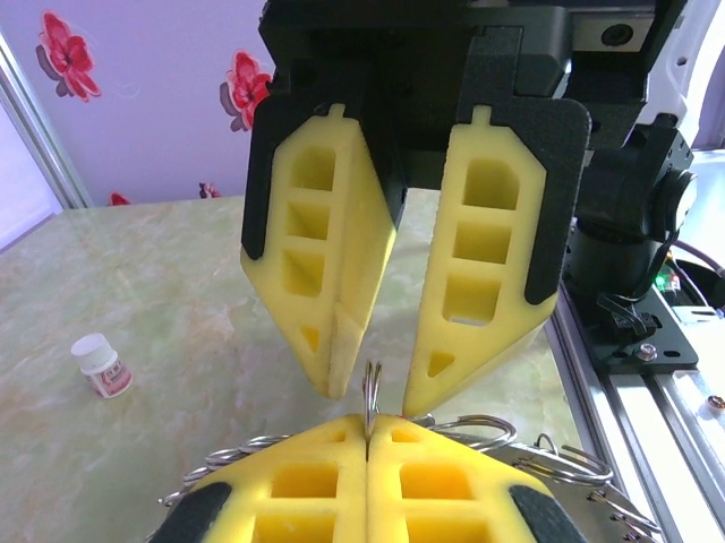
How long is it, the small white bottle?
[A] 2.3 cm
[B] 1.5 cm
[C] 3.6 cm
[D] 5.5 cm
D
